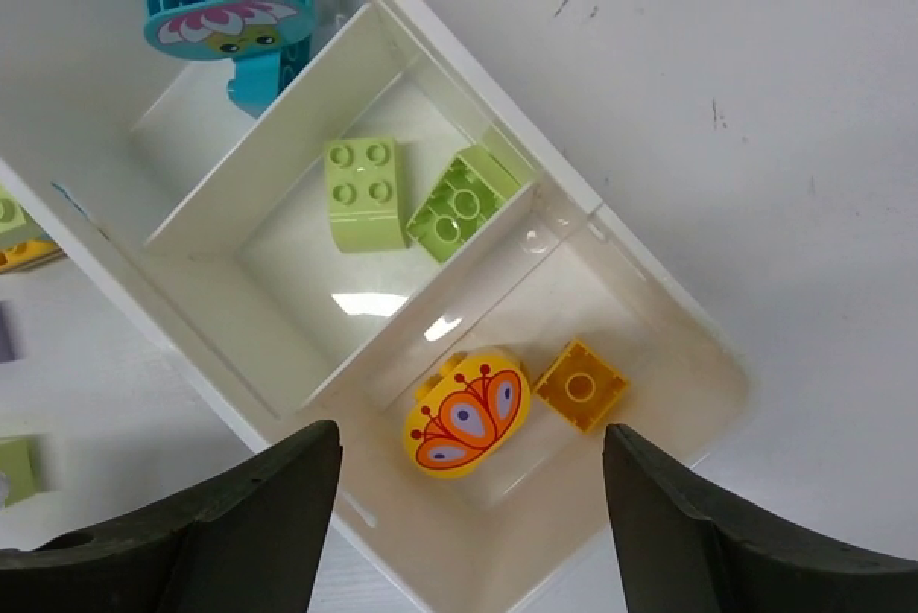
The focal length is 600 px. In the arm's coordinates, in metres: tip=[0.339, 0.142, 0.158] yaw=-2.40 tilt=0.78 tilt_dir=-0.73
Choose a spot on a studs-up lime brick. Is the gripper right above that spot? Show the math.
Studs-up lime brick: at (365, 190)
Spot straight below the gripper: (507, 381)
Error right in the picture ≈ -0.062 m
Error up in the picture ≈ 0.083 m
Picture right, in the arm's axes = (cos(yaw), sin(yaw)) = (cos(-2.40), sin(-2.40)) = (-0.737, -0.675)
Picture up, in the arm's axes = (-sin(yaw), cos(yaw)) = (0.675, -0.737)
Move = error right · picture right + error up · picture up = -0.062 · (-0.737, -0.675) + 0.083 · (0.675, -0.737) = (0.102, -0.019) m
Target = tip + move = (0.339, 0.142) + (0.102, -0.019) = (0.441, 0.123) m
Length of the move = √(0.102² + (-0.019)²) = 0.104 m
Lined up (within 0.02 m)? 0.104 ≥ 0.02, so no
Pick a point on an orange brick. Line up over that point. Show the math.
Orange brick: at (582, 384)
Spot straight below the gripper: (507, 381)
Error right in the picture ≈ 0.033 m
Error up in the picture ≈ -0.003 m
Picture right, in the arm's axes = (cos(yaw), sin(yaw)) = (cos(-2.40), sin(-2.40)) = (-0.737, -0.675)
Picture up, in the arm's axes = (-sin(yaw), cos(yaw)) = (0.675, -0.737)
Move = error right · picture right + error up · picture up = 0.033 · (-0.737, -0.675) + (-0.003) · (0.675, -0.737) = (-0.026, -0.020) m
Target = tip + move = (0.339, 0.142) + (-0.026, -0.020) = (0.313, 0.122) m
Length of the move = √((-0.026)² + (-0.020)²) = 0.033 m
Already lined up (within 0.02 m)? 0.033 ≥ 0.02, so no
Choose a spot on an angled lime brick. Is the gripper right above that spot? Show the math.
Angled lime brick: at (464, 201)
Spot straight below the gripper: (507, 381)
Error right in the picture ≈ -0.020 m
Error up in the picture ≈ 0.078 m
Picture right, in the arm's axes = (cos(yaw), sin(yaw)) = (cos(-2.40), sin(-2.40)) = (-0.737, -0.675)
Picture up, in the arm's axes = (-sin(yaw), cos(yaw)) = (0.675, -0.737)
Move = error right · picture right + error up · picture up = -0.020 · (-0.737, -0.675) + 0.078 · (0.675, -0.737) = (0.067, -0.044) m
Target = tip + move = (0.339, 0.142) + (0.067, -0.044) = (0.406, 0.098) m
Length of the move = √(0.067² + (-0.044)²) = 0.080 m
Lined up (within 0.02 m)? 0.080 ≥ 0.02, so no
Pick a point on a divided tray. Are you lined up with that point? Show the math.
Divided tray: at (281, 289)
Spot straight below the gripper: (507, 381)
Error right in the picture ≈ -0.113 m
Error up in the picture ≈ 0.041 m
Picture right, in the arm's axes = (cos(yaw), sin(yaw)) = (cos(-2.40), sin(-2.40)) = (-0.737, -0.675)
Picture up, in the arm's axes = (-sin(yaw), cos(yaw)) = (0.675, -0.737)
Move = error right · picture right + error up · picture up = -0.113 · (-0.737, -0.675) + 0.041 · (0.675, -0.737) = (0.111, 0.046) m
Target = tip + move = (0.339, 0.142) + (0.111, 0.046) = (0.450, 0.188) m
Length of the move = √(0.111² + 0.046²) = 0.120 m
Lined up (within 0.02 m)? 0.120 ≥ 0.02, so no
